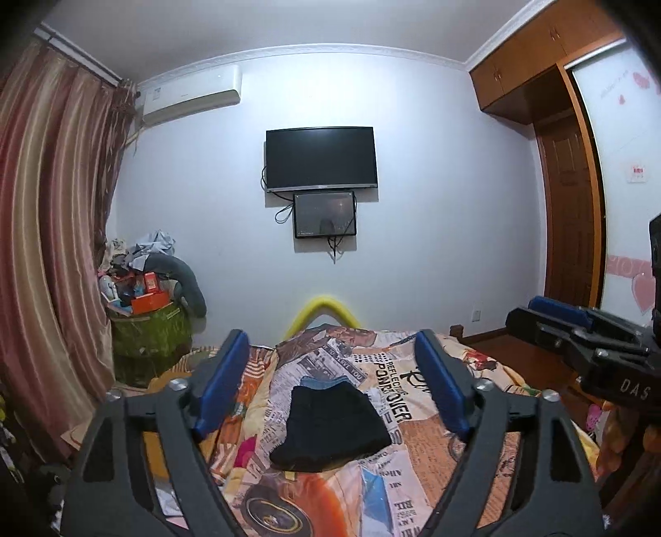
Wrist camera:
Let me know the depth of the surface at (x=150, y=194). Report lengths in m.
Maybe 1.535 metres.

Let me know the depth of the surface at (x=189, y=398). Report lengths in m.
Maybe 0.087 metres.

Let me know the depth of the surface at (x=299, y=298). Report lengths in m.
Maybe 1.725 metres.

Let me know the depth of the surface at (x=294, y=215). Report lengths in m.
Maybe 1.591 metres.

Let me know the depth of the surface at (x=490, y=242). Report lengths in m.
Maybe 1.802 metres.

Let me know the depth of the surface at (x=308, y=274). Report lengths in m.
Maybe 1.711 metres.

